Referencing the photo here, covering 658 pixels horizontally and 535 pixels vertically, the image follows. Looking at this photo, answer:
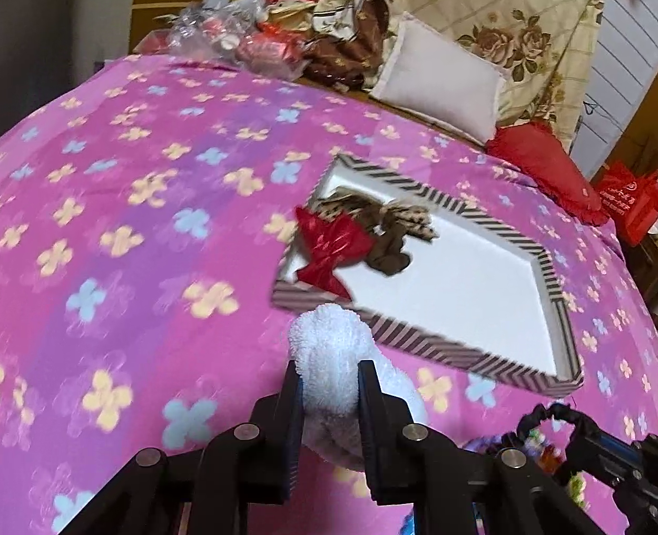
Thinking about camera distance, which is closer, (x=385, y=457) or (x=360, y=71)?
(x=385, y=457)

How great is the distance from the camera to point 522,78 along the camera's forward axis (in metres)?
0.839

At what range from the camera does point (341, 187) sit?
33.8 centimetres

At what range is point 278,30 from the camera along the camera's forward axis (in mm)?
753

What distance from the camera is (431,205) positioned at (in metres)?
0.408

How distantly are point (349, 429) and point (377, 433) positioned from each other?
3.1 centimetres

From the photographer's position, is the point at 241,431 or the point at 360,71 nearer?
the point at 241,431

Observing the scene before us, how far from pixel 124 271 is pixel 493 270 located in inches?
16.29

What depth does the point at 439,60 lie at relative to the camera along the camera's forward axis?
820mm

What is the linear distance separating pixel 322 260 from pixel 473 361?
0.512ft

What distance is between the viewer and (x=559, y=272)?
44.6 centimetres

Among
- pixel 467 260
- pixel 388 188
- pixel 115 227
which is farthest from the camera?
pixel 388 188

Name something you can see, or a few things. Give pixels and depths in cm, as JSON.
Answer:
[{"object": "white pillow", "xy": [443, 81], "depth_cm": 81.8}, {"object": "red cushion", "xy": [543, 165], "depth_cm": 72.2}, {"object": "pink flowered bedspread", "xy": [122, 249], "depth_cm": 25.4}, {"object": "red bow", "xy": [333, 249], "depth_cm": 28.5}, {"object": "fluffy white scrunchie", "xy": [333, 349], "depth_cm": 11.3}, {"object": "striped tray", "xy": [491, 355], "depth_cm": 23.7}]

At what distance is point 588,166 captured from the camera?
1.060m

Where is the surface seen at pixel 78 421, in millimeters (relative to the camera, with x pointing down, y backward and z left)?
(101, -152, 171)

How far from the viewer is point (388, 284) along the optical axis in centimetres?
31.1

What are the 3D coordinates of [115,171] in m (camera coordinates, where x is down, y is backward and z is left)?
(-0.120, -0.317, 0.257)

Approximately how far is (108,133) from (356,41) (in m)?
0.739
